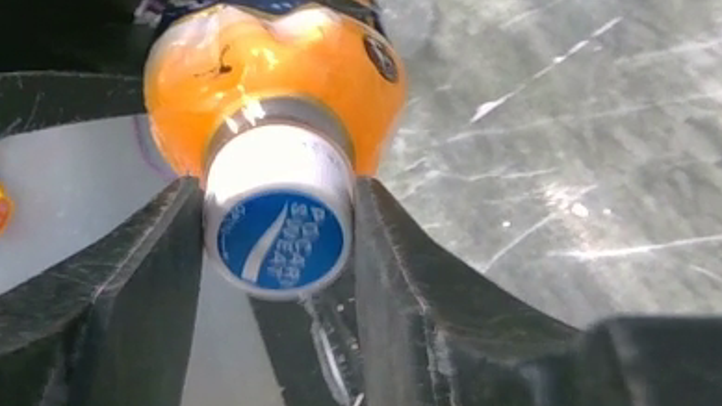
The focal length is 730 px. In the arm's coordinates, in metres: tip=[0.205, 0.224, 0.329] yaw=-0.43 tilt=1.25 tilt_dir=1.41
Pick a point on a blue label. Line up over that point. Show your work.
Blue label: pixel (279, 241)
Where the gripper would land: (277, 190)
Offset right in the picture: about 0.006 m
Offset up in the picture: about -0.011 m
Picture right, in the arm's axes = (cos(yaw), sin(yaw)) = (cos(-0.43), sin(-0.43)) = (0.909, -0.417)
Picture up, in the arm's axes = (-sin(yaw), cos(yaw)) = (0.417, 0.909)
Move = offset right * picture right + offset up * picture up = 0.006 * (0.909, -0.417) + (-0.011) * (0.417, 0.909) = (0.001, -0.013) m
Goal = tip + move = (0.205, 0.224) + (0.001, -0.013) = (0.206, 0.211) m
Length of the move = sqrt(0.001^2 + (-0.013)^2) = 0.013 m
Lined up already (within 0.02 m)? 0.013 < 0.02, so yes
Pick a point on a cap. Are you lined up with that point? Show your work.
Cap: pixel (279, 186)
Where the gripper would land: (277, 190)
Offset right in the picture: about 0.011 m
Offset up in the picture: about -0.002 m
Picture right, in the arm's axes = (cos(yaw), sin(yaw)) = (cos(-0.43), sin(-0.43)) = (0.909, -0.417)
Picture up, in the arm's axes = (-sin(yaw), cos(yaw)) = (0.417, 0.909)
Move = offset right * picture right + offset up * picture up = 0.011 * (0.909, -0.417) + (-0.002) * (0.417, 0.909) = (0.009, -0.006) m
Goal = tip + move = (0.205, 0.224) + (0.009, -0.006) = (0.214, 0.218) m
Length of the move = sqrt(0.009^2 + (-0.006)^2) = 0.011 m
Lined up (within 0.02 m)? 0.011 < 0.02, so yes
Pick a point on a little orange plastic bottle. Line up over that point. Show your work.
Little orange plastic bottle: pixel (275, 95)
Where the gripper would land: (277, 190)
Offset right in the picture: about -0.002 m
Offset up in the picture: about 0.021 m
Picture right, in the arm's axes = (cos(yaw), sin(yaw)) = (cos(-0.43), sin(-0.43)) = (0.909, -0.417)
Picture up, in the arm's axes = (-sin(yaw), cos(yaw)) = (0.417, 0.909)
Move = offset right * picture right + offset up * picture up = -0.002 * (0.909, -0.417) + 0.021 * (0.417, 0.909) = (0.007, 0.020) m
Goal = tip + move = (0.205, 0.224) + (0.007, 0.020) = (0.212, 0.244) m
Length of the move = sqrt(0.007^2 + 0.020^2) = 0.021 m
Lined up already (within 0.02 m)? 0.021 >= 0.02, so no
